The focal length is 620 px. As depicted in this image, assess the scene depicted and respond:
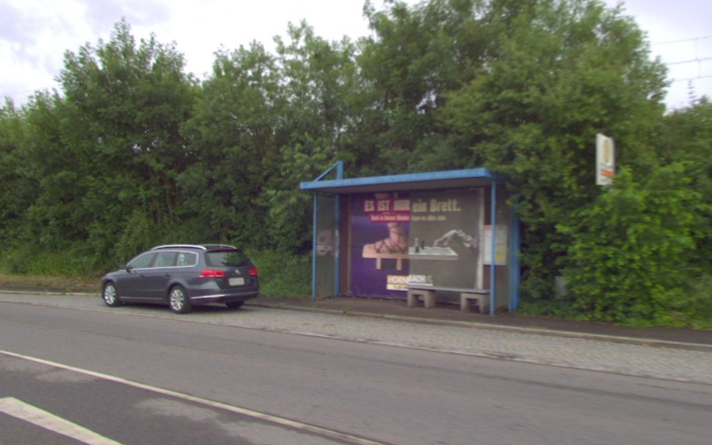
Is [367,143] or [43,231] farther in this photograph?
[43,231]

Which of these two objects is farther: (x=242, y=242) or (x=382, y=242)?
(x=242, y=242)

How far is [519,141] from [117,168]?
15.1 meters

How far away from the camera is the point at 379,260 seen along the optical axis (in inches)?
603

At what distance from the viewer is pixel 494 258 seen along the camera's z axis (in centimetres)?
1235

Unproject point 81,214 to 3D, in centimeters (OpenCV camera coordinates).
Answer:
(-1001, -26, 2243)

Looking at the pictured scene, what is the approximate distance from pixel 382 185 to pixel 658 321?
19.8ft

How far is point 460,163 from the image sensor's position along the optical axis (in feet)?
44.2

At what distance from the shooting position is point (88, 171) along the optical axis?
72.8 feet

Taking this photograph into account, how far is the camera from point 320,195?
16.4 meters

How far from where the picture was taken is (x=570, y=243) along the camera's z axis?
12.2 m

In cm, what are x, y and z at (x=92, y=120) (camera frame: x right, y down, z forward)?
(-935, -352, 2192)

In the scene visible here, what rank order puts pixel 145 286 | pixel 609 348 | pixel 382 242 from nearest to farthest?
1. pixel 609 348
2. pixel 145 286
3. pixel 382 242

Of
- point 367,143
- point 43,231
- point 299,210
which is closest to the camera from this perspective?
point 299,210

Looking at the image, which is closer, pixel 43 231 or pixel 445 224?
pixel 445 224

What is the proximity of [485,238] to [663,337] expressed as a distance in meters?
4.55

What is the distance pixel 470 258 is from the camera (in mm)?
13790

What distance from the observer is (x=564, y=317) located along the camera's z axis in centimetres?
1199

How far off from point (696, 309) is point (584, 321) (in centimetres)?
188

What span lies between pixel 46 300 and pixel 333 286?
902 centimetres

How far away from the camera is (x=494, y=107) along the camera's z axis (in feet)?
41.1

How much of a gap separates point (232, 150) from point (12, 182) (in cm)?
1440

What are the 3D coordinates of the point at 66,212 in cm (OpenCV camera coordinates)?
(-1105, -35, 2339)
